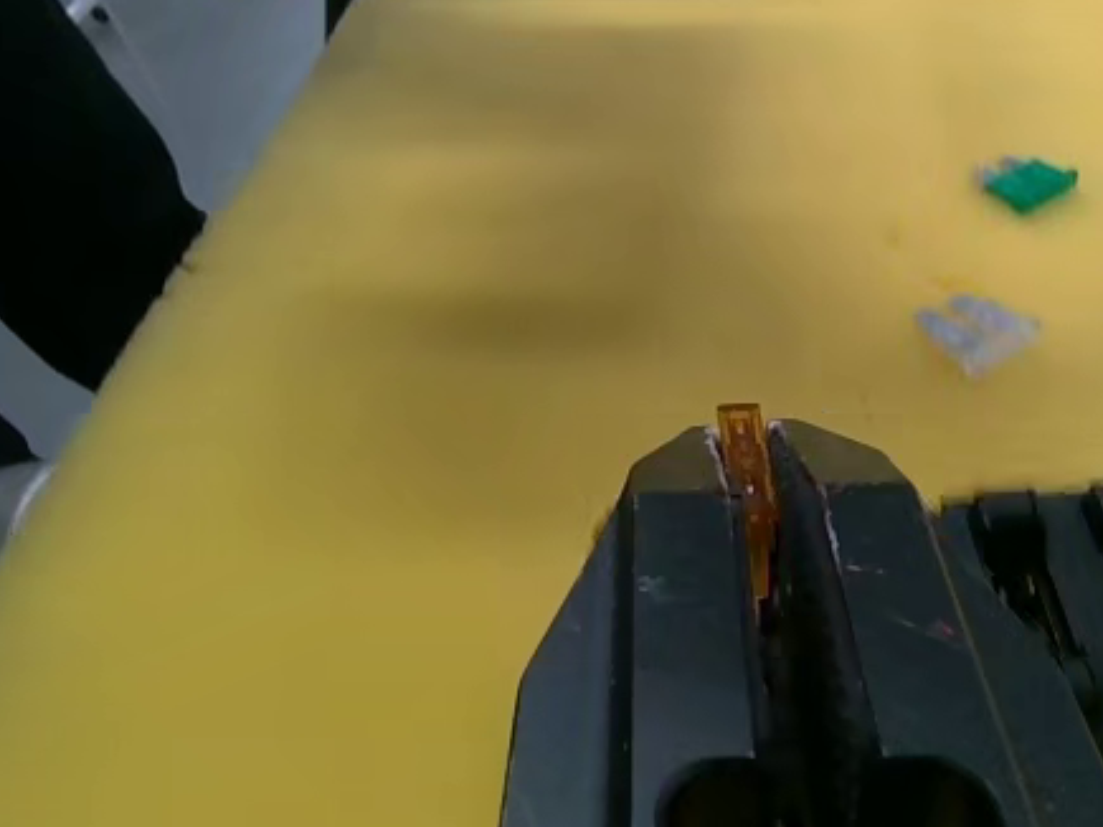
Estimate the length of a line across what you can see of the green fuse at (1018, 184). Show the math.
Actual size ~ 2.1 cm
Edge pixels: (979, 181), (1070, 190)
Size in pixels = sqrt((1070 - 979)**2 + (190 - 181)**2) = 91 px
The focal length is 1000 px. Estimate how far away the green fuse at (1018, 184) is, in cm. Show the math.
Distance from the camera = focal length * actual size / size in pixels = 1000 * 2.1 / 91 = 23.1 cm
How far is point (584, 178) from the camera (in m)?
0.249
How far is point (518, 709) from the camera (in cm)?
6.4
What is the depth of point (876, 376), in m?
0.193
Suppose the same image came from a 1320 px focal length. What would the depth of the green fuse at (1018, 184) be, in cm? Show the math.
Distance from the camera = focal length * actual size / size in pixels = 1320 * 2.1 / 91 = 30.5 cm
